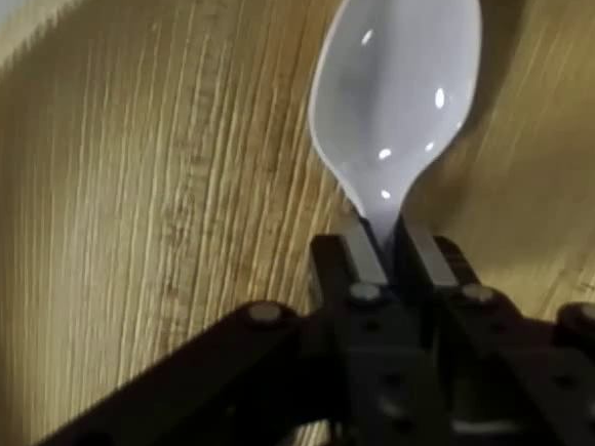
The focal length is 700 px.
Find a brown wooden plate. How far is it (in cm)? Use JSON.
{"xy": [89, 200], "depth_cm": 17.2}
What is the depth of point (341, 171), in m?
0.161
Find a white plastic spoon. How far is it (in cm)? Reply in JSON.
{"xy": [401, 66], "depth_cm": 15.4}
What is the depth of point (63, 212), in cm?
17.3
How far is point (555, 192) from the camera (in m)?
0.167
